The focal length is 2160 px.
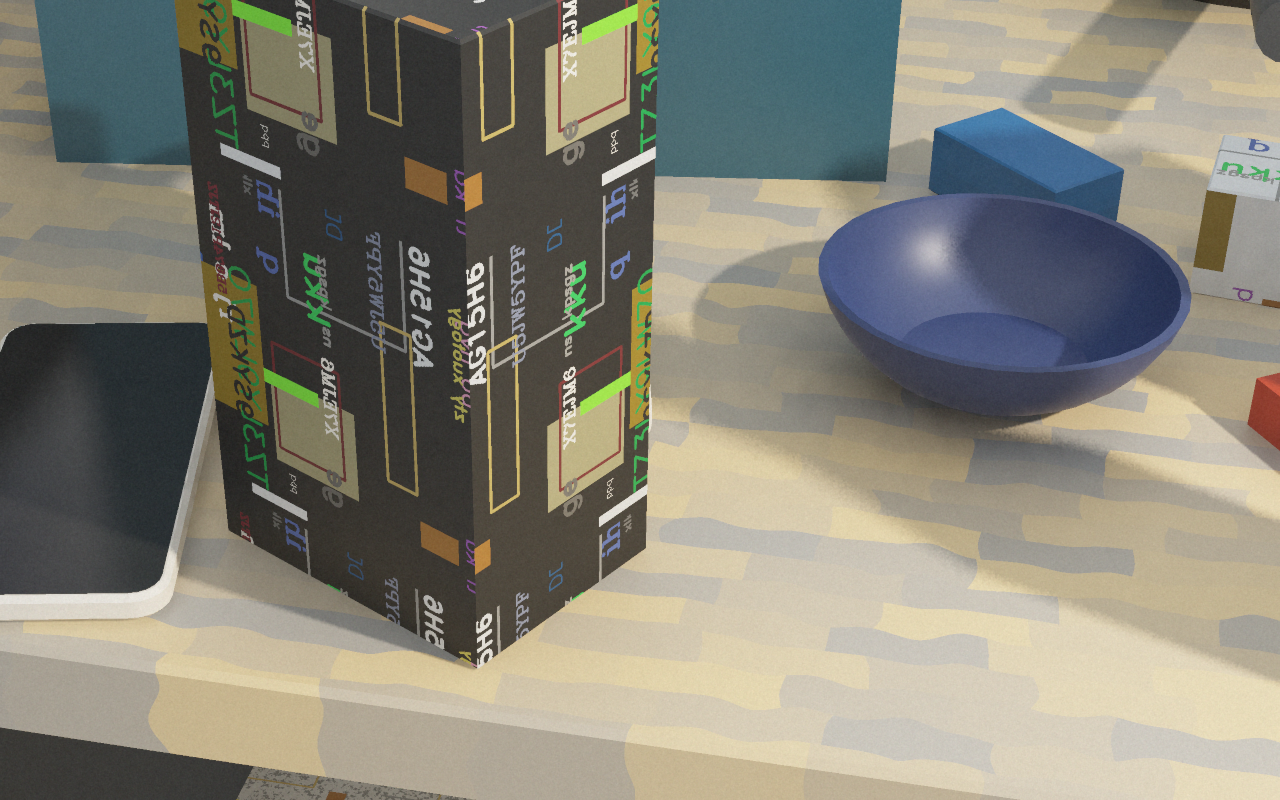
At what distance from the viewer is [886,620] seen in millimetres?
562

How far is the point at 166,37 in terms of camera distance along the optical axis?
29.74 inches

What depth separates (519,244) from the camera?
493mm

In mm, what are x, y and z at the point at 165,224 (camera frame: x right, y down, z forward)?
(-163, -60, 742)

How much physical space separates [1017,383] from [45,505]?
27.1cm

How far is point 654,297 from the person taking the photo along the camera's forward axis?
0.705m

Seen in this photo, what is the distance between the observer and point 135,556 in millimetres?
566

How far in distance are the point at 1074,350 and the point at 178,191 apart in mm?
317

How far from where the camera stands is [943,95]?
84.6 cm

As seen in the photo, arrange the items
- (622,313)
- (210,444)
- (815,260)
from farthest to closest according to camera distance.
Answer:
(815,260) > (210,444) > (622,313)

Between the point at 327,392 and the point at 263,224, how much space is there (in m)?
0.044

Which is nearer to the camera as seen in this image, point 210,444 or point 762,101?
point 210,444

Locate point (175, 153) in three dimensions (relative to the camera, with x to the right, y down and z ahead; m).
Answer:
(-0.167, -0.089, 0.779)

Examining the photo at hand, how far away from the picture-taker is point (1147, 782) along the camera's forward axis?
20.13 inches

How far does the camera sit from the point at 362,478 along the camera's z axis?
0.539 metres

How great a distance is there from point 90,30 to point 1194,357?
39.1 cm
